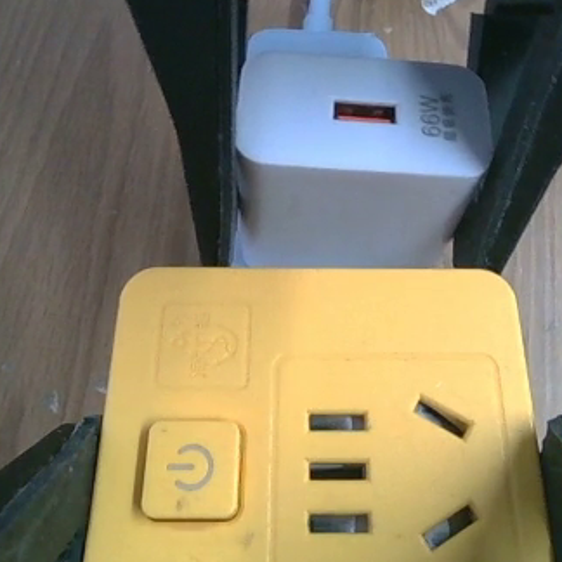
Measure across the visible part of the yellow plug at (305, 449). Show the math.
True size: about 5.7 cm
Endpoints: (101, 449), (536, 449)
Size in pixels = 536 - 101 = 435 px
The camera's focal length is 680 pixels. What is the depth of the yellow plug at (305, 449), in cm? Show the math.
Depth = focal length * true size / size in pixels = 680 * 5.7 / 435 = 8.9 cm
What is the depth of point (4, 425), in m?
0.186
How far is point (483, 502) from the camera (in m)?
0.087
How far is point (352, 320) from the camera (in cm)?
9.8
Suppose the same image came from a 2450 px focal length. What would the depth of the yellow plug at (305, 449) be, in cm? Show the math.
Depth = focal length * true size / size in pixels = 2450 * 5.7 / 435 = 32.1 cm
